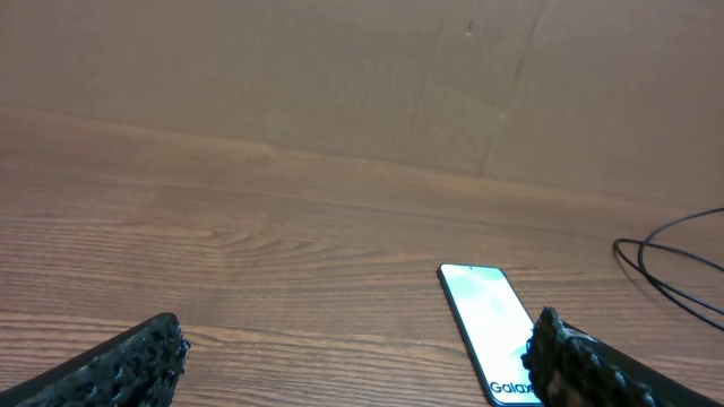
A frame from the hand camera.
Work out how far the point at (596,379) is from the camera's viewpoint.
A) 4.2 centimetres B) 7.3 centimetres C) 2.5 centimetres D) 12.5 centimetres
B)
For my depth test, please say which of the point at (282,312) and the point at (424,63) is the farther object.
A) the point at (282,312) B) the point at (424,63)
B)
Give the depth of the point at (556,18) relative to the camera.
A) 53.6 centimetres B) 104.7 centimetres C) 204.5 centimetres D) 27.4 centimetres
A)
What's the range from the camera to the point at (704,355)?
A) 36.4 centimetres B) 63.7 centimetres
A)
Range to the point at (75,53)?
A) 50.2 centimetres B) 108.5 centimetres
A)
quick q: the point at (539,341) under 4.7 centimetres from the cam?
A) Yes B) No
B)
